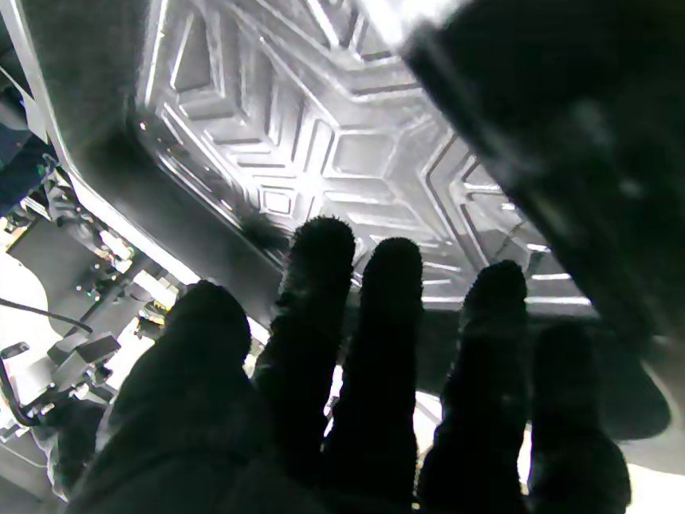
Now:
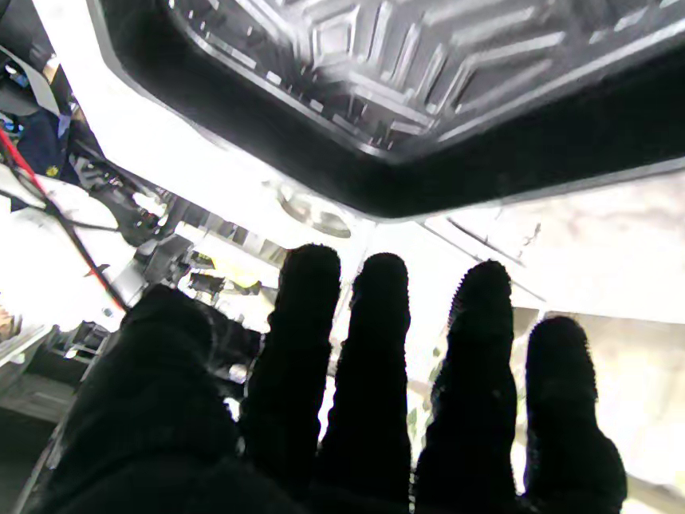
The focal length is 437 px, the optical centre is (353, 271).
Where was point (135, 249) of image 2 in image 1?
[55, 340]
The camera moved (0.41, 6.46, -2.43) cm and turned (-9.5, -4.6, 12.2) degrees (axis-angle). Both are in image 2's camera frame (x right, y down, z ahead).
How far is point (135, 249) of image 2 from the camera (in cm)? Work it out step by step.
Same point in image 1: (55, 340)
Lens distortion: small
Without the rotation = (55, 340) rotated by (9.5, 4.6, -12.2) degrees = (122, 319)
Disparity in y = 319 - 249 = 70 px
Pixels from centre = 319 - 271 = 48 px
Depth = (focal length * move down - pixels from centre * move ahead) / disparity = (437 * 6.46 - 48 * (-2.43)) / 70 = (2823.02 - (-116.64)) / 70 = 2939.66 / 70 = 42.0 cm
